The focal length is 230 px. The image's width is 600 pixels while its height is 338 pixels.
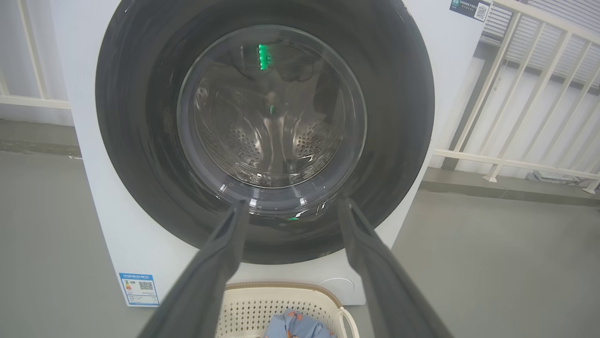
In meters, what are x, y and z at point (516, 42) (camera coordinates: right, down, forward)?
(1.027, -0.572, 1.027)

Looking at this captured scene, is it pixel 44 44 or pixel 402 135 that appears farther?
pixel 44 44

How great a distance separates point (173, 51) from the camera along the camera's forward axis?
0.935 ft

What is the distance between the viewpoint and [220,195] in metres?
0.404

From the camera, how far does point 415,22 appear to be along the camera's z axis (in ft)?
1.018

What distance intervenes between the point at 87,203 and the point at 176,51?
815mm

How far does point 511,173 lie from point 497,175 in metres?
0.086

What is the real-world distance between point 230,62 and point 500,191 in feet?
5.244

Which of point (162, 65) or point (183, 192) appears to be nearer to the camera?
point (162, 65)

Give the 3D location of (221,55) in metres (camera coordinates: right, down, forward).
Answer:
(-0.104, -0.147, 0.312)

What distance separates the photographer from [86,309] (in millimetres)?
494

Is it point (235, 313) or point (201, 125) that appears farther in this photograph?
point (235, 313)

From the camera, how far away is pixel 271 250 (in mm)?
413

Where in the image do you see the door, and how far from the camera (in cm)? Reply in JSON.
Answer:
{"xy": [398, 117], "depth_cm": 33.0}

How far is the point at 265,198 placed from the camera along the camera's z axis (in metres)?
0.443

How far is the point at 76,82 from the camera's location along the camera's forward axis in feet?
0.960

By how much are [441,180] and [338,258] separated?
1.080 metres

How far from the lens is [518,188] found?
4.240 feet
